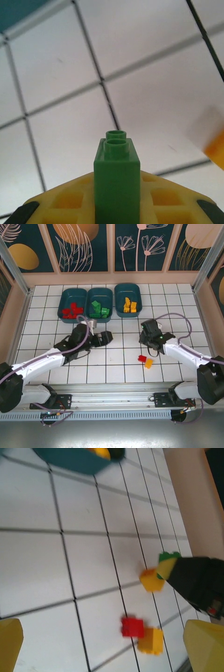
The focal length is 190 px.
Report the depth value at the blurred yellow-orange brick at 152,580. 0.367 m
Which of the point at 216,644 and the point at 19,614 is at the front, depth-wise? the point at 216,644
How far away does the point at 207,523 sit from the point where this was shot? 0.637 m
